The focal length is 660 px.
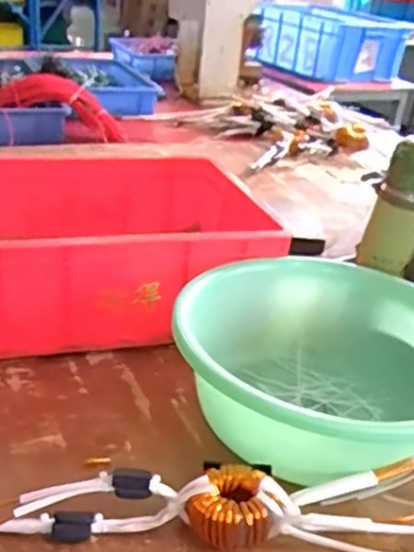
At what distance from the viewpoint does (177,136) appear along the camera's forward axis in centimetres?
160.7

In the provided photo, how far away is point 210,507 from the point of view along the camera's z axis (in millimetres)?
513

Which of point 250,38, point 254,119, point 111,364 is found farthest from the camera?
point 250,38

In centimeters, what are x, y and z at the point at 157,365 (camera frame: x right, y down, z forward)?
(-5.8, 10.4, 75.4)

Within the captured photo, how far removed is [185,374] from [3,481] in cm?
24.9

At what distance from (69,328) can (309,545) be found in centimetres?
35.1

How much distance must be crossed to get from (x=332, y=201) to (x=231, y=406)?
0.694 metres

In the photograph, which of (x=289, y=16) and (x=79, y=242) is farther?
(x=289, y=16)

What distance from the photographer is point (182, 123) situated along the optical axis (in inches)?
65.50

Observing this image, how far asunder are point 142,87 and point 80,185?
2.568 ft

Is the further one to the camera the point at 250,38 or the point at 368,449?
the point at 250,38

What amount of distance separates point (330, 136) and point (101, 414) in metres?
1.086

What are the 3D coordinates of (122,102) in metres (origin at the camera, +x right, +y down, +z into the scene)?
(-0.205, -0.408, 1.640)

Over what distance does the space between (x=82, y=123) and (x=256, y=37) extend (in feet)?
2.140

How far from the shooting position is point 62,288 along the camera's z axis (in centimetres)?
70.4

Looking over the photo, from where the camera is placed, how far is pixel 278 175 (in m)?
1.407

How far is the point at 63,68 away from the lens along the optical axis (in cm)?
160.9

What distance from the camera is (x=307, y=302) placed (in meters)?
0.767

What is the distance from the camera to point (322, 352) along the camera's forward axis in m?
0.777

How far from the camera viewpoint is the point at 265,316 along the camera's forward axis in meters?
0.760

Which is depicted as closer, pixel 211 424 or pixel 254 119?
pixel 211 424

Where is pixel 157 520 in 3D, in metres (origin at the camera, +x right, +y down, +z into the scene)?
(-0.041, 0.203, 0.527)

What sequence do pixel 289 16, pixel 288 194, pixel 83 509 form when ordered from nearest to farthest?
pixel 83 509 < pixel 288 194 < pixel 289 16
